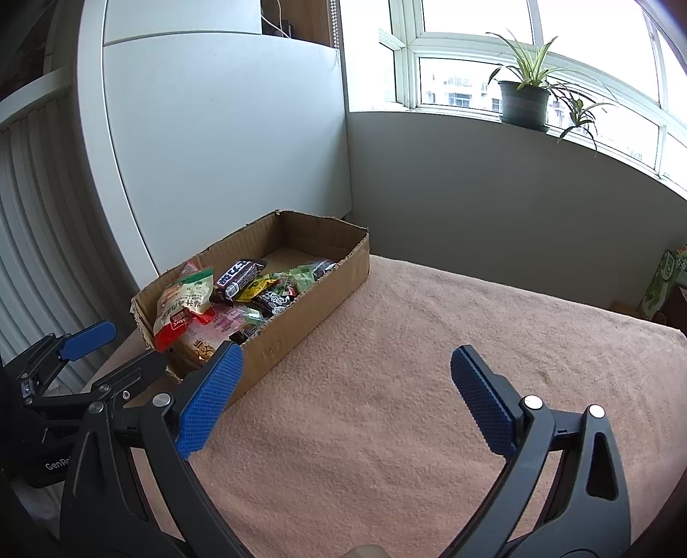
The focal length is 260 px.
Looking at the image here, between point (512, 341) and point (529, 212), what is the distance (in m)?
0.521

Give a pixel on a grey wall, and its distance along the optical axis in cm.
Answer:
(493, 201), 60.8 cm

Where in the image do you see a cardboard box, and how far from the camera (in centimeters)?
(309,309), 24.0 centimeters

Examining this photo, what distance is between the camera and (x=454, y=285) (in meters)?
0.306

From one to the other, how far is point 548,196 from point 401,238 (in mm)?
463

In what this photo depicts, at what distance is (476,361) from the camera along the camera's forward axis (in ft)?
0.262

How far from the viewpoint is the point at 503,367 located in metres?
0.205

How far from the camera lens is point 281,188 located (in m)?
0.521

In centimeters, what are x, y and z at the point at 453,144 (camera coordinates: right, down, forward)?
(27.7, -32.6, 58.2)

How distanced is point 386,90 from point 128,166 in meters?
1.146

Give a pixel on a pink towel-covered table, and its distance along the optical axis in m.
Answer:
[408, 386], 0.206 m

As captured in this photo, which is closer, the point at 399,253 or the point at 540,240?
the point at 540,240

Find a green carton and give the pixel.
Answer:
(663, 283)

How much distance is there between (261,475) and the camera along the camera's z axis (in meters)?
0.143

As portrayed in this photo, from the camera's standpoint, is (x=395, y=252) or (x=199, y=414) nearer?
(x=199, y=414)

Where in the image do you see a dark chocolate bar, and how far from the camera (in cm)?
[238,274], 25.5 cm

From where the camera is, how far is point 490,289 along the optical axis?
0.963 ft

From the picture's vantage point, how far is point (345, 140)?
2.291 ft

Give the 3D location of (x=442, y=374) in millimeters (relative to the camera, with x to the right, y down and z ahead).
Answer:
(87, 92, 211)

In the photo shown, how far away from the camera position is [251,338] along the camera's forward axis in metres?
0.183

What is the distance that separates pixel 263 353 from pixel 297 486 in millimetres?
113

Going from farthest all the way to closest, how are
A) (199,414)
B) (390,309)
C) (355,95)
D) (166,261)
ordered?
(355,95), (166,261), (390,309), (199,414)

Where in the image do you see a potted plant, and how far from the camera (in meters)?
[523,100], 0.429 meters
